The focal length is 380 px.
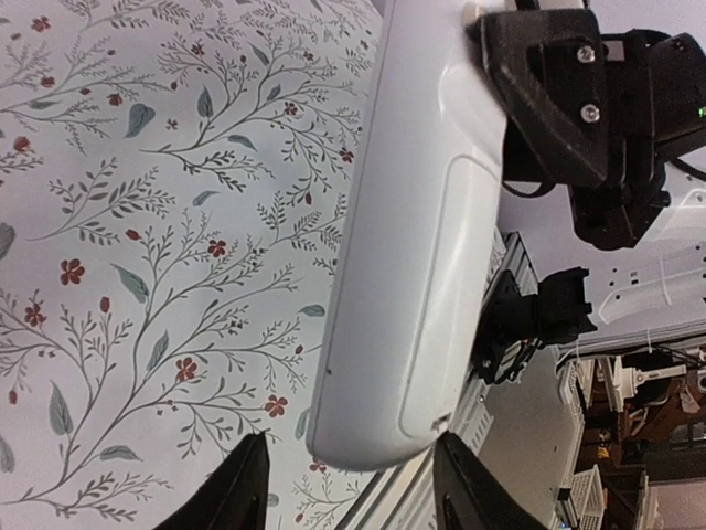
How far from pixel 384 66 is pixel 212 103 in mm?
258

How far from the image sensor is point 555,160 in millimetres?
103

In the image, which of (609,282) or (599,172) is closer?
(599,172)

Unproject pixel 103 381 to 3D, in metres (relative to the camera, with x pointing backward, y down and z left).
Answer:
(-0.183, 0.073, 0.147)

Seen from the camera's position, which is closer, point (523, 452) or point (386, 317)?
point (386, 317)

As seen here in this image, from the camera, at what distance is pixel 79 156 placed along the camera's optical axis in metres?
0.199

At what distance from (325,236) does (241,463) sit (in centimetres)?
26.6

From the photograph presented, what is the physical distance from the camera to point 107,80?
21.9cm

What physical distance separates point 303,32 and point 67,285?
362 millimetres

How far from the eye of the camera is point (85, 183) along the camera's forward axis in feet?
0.656

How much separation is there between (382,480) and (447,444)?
272 mm

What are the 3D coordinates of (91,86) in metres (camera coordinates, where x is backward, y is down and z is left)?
(-0.209, -0.125, 0.188)

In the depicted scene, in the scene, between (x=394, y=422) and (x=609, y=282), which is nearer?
(x=394, y=422)

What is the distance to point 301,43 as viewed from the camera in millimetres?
374

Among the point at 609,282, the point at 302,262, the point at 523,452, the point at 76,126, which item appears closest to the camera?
the point at 76,126

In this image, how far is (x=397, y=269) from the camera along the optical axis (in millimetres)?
69

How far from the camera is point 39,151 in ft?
0.587

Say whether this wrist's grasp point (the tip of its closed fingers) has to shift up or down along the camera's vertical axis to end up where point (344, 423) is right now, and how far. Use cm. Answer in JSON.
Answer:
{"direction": "up", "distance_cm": 2.0}

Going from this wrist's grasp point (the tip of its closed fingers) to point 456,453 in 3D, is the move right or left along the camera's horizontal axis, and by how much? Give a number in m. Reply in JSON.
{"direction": "right", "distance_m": 0.025}

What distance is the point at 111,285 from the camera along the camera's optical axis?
20.1cm

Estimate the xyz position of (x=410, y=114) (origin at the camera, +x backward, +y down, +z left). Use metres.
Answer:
(-0.069, -0.028, -0.012)

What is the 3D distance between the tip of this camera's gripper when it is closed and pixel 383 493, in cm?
26.8

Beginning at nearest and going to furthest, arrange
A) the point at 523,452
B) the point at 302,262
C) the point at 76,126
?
the point at 76,126 → the point at 302,262 → the point at 523,452

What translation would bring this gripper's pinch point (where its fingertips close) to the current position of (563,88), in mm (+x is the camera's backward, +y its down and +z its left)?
(-13, -111, -72)

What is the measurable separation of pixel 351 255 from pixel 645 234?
10.05 inches

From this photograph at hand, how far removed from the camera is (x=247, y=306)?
0.870 ft

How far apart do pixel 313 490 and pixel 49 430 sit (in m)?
0.198
